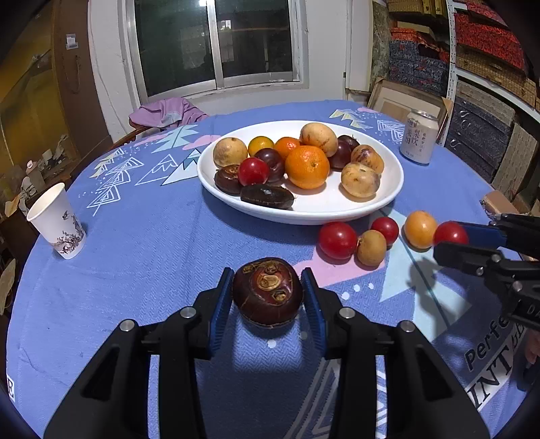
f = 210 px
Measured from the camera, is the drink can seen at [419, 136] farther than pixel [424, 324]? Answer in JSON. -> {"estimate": true}
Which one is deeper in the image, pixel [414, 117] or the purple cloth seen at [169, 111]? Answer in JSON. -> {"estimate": "purple cloth seen at [169, 111]"}
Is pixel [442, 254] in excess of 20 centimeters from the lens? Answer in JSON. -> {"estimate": false}
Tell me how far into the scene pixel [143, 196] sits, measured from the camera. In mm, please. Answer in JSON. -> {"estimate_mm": 260}
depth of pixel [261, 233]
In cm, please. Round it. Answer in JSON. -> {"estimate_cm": 19}
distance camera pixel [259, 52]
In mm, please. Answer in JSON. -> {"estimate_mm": 1050}
